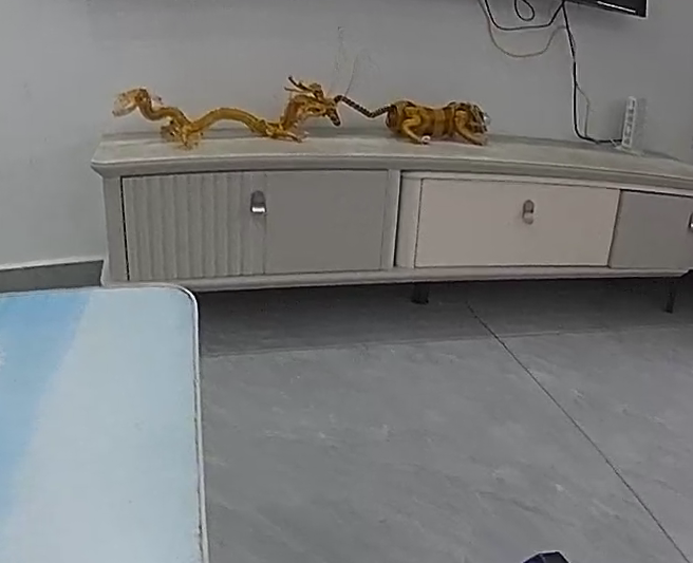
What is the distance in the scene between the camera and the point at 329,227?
4.633 feet

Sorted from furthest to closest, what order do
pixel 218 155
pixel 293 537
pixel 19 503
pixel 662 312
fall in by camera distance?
1. pixel 662 312
2. pixel 218 155
3. pixel 293 537
4. pixel 19 503

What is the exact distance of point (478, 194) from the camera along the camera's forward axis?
1.488 meters

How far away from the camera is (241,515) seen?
92.0 cm

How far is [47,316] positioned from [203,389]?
31.60 inches

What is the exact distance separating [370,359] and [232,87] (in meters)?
0.728

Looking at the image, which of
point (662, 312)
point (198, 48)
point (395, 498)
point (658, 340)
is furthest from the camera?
point (662, 312)

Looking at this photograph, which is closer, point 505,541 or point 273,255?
point 505,541

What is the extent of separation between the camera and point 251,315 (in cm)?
155.0

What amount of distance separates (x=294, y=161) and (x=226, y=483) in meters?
0.673

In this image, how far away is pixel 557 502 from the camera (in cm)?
100.0

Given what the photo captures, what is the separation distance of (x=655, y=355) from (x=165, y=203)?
123.2cm

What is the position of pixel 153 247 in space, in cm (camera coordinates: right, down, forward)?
(-40.0, -7.6, 132.2)

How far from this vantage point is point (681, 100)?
1.881m

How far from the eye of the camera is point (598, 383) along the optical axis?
1381 mm

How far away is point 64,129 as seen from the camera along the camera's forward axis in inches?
57.04

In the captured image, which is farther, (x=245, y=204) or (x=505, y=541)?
(x=245, y=204)

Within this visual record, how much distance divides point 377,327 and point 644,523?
30.34 inches

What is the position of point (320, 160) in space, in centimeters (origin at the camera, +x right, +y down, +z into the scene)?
(-5.0, -25.5, 134.9)

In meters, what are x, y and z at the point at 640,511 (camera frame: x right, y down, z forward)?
(0.520, 0.370, 0.988)

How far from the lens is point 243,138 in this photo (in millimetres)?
1429

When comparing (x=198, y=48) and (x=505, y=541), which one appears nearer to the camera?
(x=505, y=541)

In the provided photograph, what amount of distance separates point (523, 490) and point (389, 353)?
0.486 m
